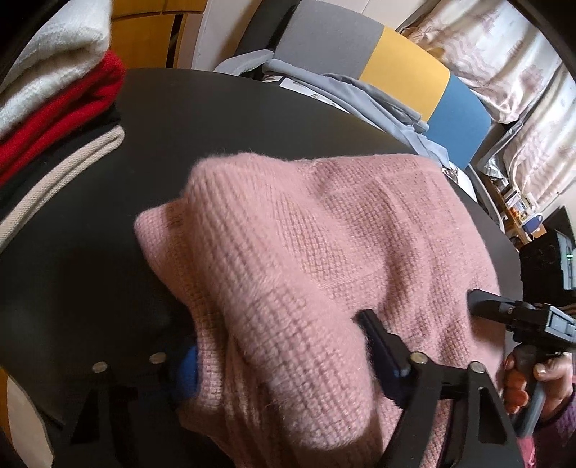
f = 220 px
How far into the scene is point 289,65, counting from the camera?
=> 23.0 inches.
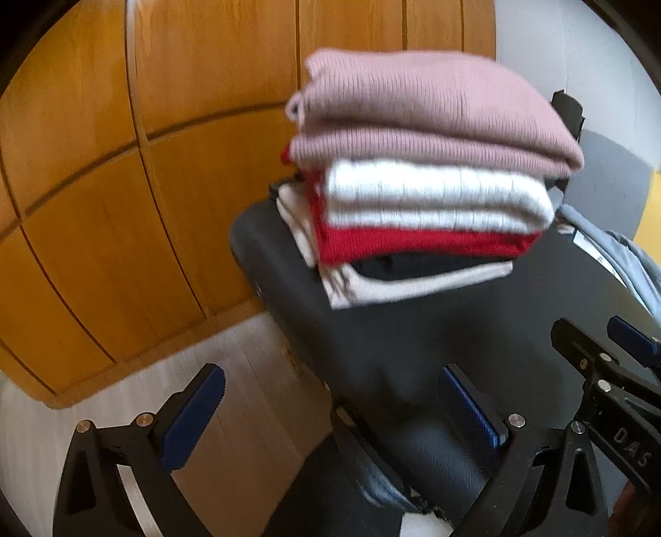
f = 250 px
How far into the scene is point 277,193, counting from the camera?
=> 13.8 inches.
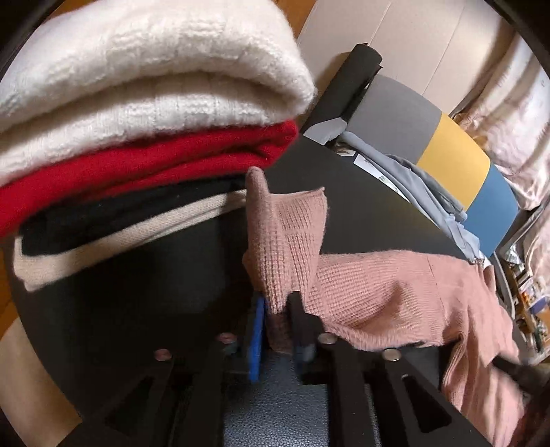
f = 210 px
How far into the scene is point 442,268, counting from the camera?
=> 9.7 inches.
